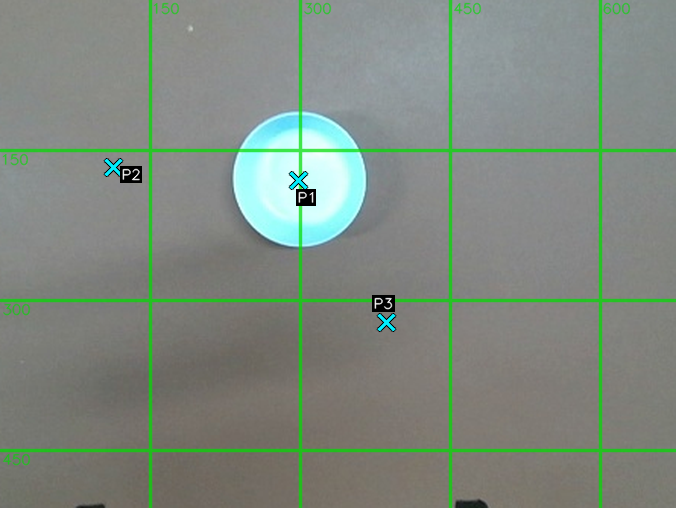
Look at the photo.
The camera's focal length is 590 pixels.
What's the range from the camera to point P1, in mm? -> Roughly 576 mm
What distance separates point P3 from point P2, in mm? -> Roughly 311 mm
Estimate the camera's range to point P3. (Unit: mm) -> Roughly 601 mm
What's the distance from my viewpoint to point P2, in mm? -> Roughly 573 mm
